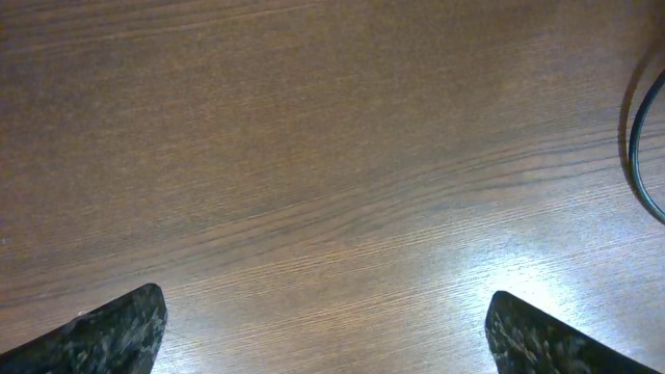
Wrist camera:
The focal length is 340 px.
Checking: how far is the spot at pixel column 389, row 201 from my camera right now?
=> About 262 mm.
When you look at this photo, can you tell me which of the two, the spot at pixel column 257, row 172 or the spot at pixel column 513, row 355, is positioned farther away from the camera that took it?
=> The spot at pixel column 257, row 172.
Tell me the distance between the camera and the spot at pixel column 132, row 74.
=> About 230 mm.
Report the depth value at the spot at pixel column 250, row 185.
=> About 250 mm.
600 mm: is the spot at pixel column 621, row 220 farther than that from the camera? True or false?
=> False.
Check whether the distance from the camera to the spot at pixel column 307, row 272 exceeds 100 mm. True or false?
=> True.
